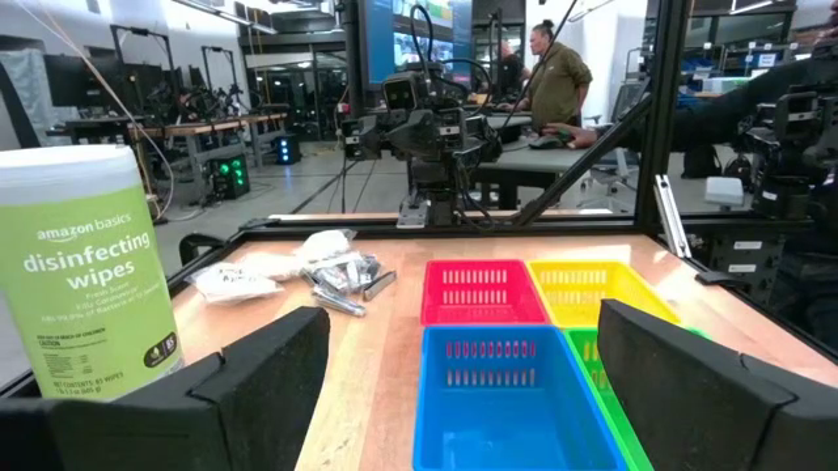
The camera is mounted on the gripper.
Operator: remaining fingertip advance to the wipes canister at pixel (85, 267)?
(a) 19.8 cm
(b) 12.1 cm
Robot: (a) 19.8 cm
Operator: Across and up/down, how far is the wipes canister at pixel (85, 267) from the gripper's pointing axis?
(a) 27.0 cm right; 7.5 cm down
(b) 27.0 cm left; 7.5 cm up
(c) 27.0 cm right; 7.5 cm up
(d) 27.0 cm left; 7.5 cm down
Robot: (d) 27.0 cm left; 7.5 cm down
